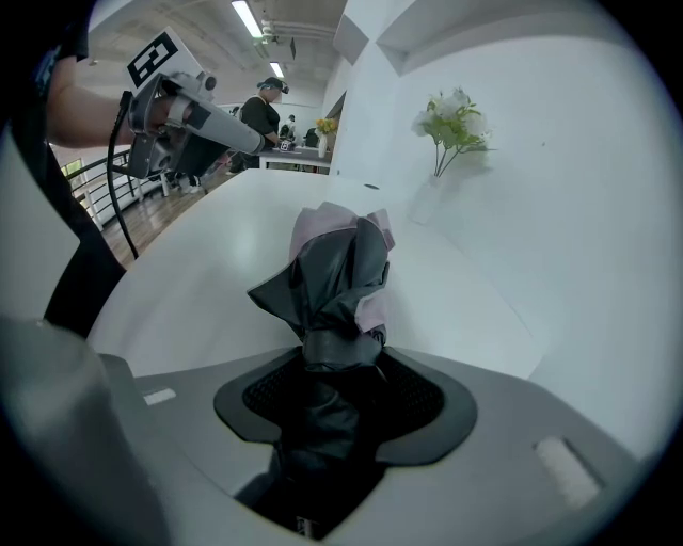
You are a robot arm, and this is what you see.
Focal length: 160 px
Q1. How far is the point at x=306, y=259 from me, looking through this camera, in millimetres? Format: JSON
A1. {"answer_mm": 102}

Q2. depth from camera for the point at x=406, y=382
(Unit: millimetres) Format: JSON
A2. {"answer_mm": 78}

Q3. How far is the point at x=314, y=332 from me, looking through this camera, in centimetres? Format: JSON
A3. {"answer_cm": 9.3}

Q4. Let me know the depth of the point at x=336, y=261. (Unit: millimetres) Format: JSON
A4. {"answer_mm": 103}

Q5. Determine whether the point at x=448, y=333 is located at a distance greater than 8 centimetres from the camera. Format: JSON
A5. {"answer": true}

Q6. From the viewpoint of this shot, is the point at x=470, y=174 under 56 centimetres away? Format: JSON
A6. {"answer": true}

